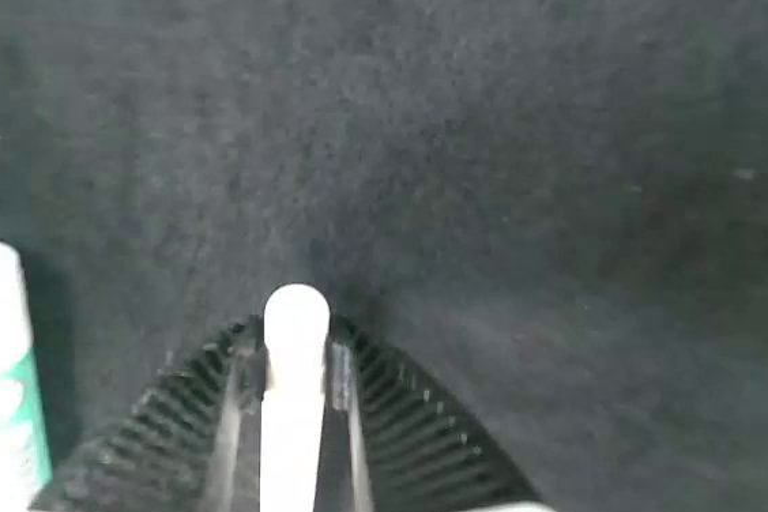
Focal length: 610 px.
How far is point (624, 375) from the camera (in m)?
0.140
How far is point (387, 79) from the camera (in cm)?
11.1
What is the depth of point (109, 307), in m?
0.140
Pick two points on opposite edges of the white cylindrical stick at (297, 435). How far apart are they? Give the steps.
True size ≈ 1.3 cm
Edge pixels: (262, 434), (320, 437)
Size in pixels = sqrt((320 - 262)^2 + (437 - 434)^2) = 58 px
